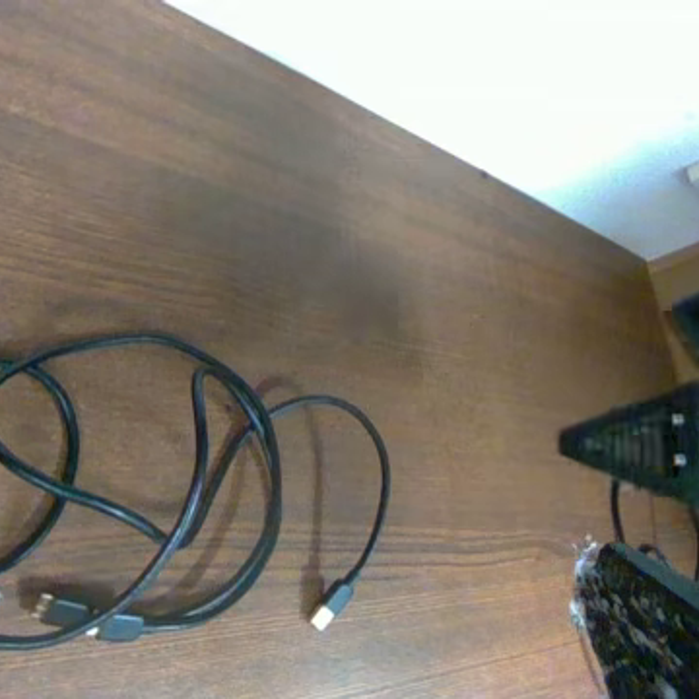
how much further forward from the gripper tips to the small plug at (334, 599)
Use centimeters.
21.7
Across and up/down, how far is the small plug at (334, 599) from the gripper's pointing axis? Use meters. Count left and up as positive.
[-0.022, -0.244]
